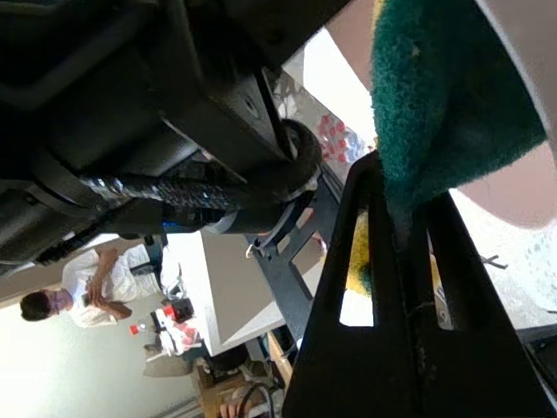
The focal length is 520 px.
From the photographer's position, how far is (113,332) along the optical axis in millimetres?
3766

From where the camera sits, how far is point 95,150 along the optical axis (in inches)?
7.35

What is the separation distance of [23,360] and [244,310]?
2507mm

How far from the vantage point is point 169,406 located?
14.001 feet

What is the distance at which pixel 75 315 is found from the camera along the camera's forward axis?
3400mm

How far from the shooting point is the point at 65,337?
11.910 ft

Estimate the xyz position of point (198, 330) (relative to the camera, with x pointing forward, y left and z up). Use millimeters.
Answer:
(1765, 259, -402)

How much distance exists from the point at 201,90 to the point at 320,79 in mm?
299

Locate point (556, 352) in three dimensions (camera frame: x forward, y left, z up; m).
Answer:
(0.736, -0.423, -0.218)

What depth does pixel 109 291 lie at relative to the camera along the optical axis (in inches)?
134.01

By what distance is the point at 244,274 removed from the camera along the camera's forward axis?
1.670m

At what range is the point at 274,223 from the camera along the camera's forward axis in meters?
0.578

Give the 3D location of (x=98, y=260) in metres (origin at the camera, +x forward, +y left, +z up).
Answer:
(3.482, 1.143, -0.330)

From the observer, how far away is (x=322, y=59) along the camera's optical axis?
0.411m

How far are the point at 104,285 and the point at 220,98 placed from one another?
11.303 feet
